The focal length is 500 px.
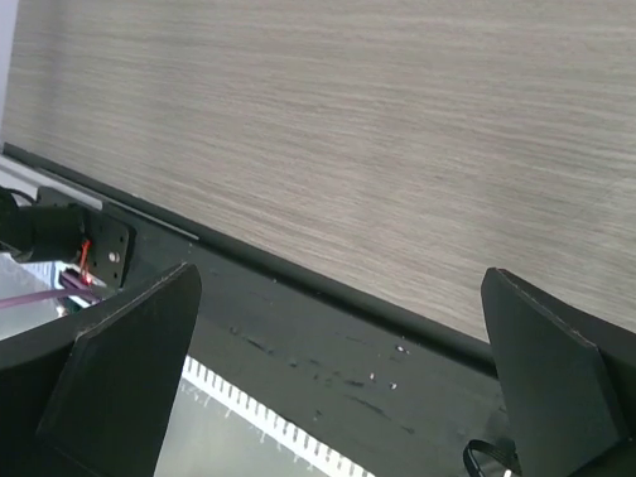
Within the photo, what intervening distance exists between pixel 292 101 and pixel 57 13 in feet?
1.324

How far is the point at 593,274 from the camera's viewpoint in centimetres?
27.6

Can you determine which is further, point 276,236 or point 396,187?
point 276,236

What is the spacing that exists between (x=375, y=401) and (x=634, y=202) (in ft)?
0.712

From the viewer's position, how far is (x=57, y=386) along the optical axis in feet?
0.267

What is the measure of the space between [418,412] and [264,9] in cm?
34.4

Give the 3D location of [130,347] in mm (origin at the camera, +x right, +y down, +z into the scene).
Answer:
(-39, 23, 107)

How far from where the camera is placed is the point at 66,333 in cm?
9.2

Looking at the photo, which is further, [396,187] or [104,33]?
[104,33]

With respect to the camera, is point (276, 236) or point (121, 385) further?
point (276, 236)

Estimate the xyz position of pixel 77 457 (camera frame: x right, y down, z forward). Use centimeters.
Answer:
(-4.1, 3.7, 8.8)

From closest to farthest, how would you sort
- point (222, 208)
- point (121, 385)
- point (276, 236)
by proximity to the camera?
1. point (121, 385)
2. point (276, 236)
3. point (222, 208)

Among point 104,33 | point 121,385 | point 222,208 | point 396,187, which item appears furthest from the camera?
point 104,33

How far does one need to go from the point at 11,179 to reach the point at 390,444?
613mm

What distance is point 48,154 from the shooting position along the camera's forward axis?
0.633 m

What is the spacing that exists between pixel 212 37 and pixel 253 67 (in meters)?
0.063

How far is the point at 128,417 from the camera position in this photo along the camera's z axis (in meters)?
0.107

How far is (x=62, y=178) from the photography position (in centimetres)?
61.7

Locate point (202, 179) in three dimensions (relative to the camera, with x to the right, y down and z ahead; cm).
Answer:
(-10.7, -5.5, 46.7)

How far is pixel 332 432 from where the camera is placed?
386 mm

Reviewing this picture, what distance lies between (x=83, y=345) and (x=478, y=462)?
297mm

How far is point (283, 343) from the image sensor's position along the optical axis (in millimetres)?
413

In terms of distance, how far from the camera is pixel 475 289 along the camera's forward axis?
1.047 feet
